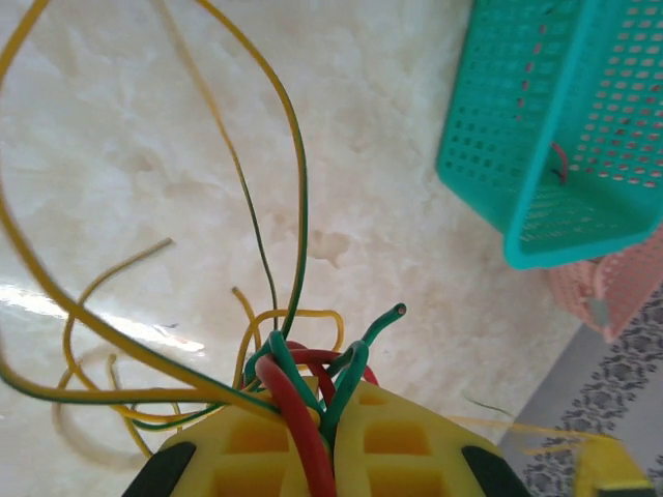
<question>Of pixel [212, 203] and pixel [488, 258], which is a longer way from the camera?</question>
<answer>pixel [488, 258]</answer>
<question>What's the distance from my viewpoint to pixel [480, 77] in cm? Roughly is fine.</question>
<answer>29</answer>
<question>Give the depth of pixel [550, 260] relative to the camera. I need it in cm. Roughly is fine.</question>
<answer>30</answer>
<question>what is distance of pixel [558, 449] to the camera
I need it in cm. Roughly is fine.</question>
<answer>71</answer>
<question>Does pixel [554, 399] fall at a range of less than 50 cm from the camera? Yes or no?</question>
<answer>no</answer>
